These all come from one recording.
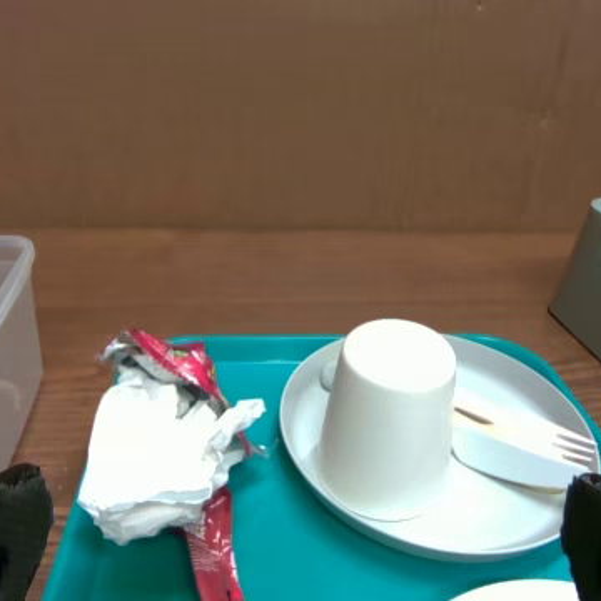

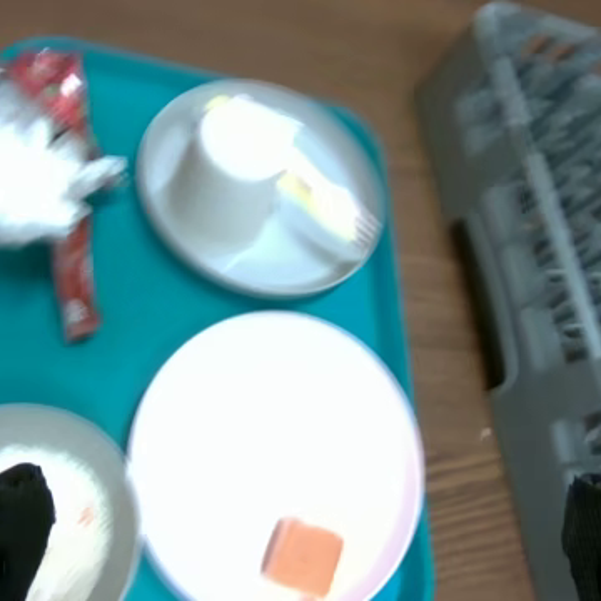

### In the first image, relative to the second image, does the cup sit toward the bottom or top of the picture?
bottom

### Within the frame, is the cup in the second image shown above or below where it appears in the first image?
above

